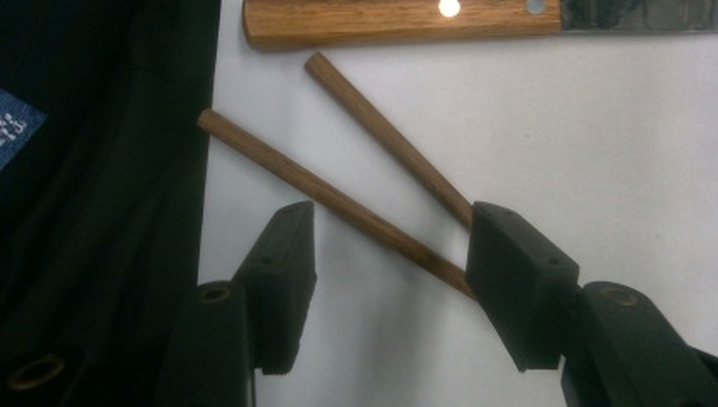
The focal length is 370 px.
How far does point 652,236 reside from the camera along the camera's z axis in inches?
5.03

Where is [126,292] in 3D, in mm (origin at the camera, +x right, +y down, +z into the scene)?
(-113, 43, 178)

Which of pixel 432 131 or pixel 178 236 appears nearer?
pixel 432 131

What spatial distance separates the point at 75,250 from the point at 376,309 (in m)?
0.150

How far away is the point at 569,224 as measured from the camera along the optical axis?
12.6cm

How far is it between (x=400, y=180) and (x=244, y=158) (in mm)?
51

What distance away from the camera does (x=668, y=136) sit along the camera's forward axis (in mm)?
127

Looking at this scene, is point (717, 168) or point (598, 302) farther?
point (717, 168)

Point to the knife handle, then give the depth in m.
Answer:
(398,19), 0.109 m

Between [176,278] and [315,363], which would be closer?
[315,363]

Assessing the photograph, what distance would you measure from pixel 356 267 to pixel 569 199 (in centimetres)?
7.6

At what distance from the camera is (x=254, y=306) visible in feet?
0.225

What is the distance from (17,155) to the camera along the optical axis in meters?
0.153

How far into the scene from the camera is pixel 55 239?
17.1cm

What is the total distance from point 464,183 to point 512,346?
5.9cm

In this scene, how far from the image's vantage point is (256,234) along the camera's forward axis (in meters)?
0.118

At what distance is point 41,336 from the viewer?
0.178 metres

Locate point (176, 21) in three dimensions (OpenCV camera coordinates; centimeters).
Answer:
(-8.7, -8.7, 17.5)
